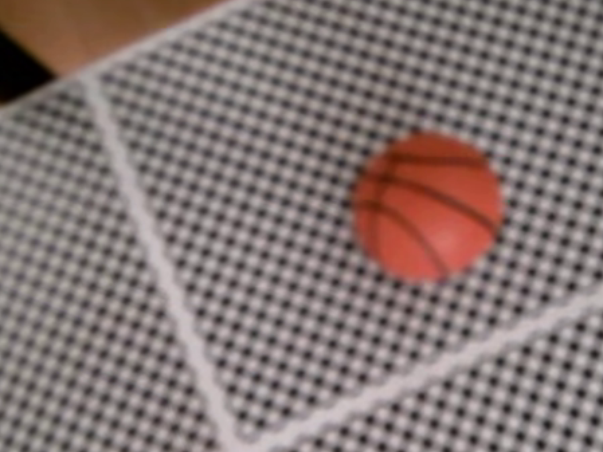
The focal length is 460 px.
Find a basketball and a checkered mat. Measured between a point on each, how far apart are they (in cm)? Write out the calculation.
Basketball: pixel (429, 205), depth ≈ 16.8 cm
Checkered mat: pixel (112, 319), depth ≈ 22.0 cm
Difference in the image plane ≈ 14.6 cm
Depth difference = 22.0 - 16.8 = 5.2 cm
Straight-line distance = sqrt(difference in the image plane^2 + depth difference^2) = sqrt(14.6^2 + 5.2^2) = 15.5 cm
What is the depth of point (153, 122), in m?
0.227
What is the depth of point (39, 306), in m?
0.221
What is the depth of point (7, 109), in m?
0.232
